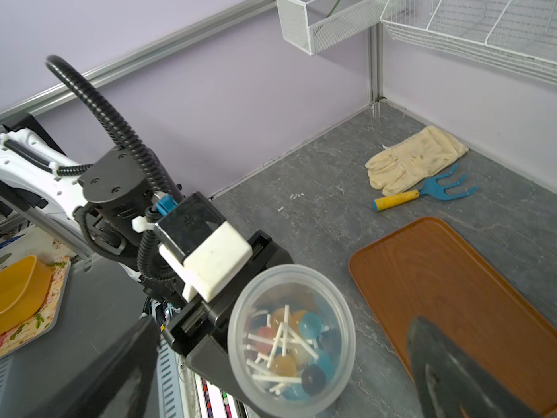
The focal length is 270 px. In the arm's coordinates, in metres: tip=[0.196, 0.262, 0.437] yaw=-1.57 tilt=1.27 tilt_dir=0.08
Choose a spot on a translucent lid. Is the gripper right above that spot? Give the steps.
Translucent lid: pixel (306, 372)
Where the gripper would land: (305, 369)
Gap right in the image ≈ 0.000 m
Gap up in the image ≈ -0.001 m
Image right, in the arm's axes = (cos(yaw), sin(yaw)) = (cos(-1.57), sin(-1.57)) = (0.001, -1.000)
Image up, in the arm's axes = (-sin(yaw), cos(yaw)) = (1.000, 0.001)
Move = gap right × image right + gap up × image up = 0.000 × (0.001, -1.000) + (-0.001) × (1.000, 0.001) = (-0.001, 0.000) m
New position = tip + move = (0.196, 0.262) + (-0.001, 0.000) = (0.195, 0.262) m
Length of the move = √((-0.001)² + 0.000²) = 0.001 m
Lined up (within 0.02 m)? 0.001 < 0.02, so yes
